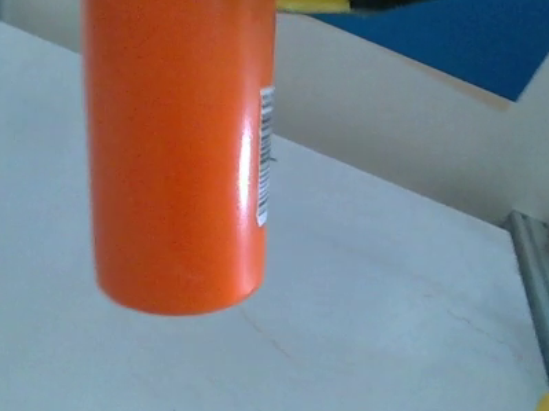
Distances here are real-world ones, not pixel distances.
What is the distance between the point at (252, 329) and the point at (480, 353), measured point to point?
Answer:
0.205 m.
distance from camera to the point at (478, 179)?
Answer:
0.690 m.
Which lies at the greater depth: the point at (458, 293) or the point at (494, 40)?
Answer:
The point at (494, 40).
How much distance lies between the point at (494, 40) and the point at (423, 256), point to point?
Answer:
0.255 m.
